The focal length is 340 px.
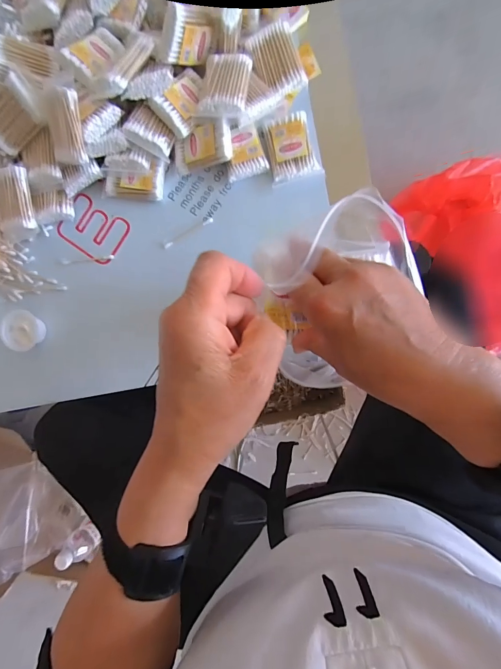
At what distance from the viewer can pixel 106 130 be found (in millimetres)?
406

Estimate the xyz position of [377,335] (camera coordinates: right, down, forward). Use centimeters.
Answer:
(7.0, 0.1, 18.7)

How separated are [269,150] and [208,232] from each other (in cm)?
12.8

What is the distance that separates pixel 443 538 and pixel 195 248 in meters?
0.413

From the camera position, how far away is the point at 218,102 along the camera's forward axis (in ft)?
1.296

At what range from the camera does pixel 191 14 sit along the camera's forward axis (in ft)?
1.224

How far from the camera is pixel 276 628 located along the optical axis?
0.166 meters

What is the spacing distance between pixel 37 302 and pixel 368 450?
47.8cm

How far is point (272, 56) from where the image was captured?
419 millimetres

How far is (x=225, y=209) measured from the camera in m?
0.451

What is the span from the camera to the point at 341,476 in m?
0.423

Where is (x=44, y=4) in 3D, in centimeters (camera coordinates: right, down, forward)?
(-24.5, -39.3, 40.3)

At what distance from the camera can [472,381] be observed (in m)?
0.181

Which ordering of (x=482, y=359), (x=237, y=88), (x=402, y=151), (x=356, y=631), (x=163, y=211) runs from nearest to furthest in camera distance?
1. (x=356, y=631)
2. (x=482, y=359)
3. (x=237, y=88)
4. (x=163, y=211)
5. (x=402, y=151)

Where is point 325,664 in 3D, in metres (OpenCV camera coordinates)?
(0.033, 0.146, 0.150)

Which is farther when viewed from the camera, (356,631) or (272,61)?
(272,61)

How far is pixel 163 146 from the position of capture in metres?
0.422

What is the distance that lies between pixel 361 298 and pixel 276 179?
303 millimetres

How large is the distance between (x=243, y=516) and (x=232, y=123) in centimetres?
43.5

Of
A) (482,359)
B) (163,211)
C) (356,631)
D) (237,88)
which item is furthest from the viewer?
(163,211)

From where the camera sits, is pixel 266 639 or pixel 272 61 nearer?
pixel 266 639

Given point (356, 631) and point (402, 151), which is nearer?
point (356, 631)

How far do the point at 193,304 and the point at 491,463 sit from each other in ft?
0.583
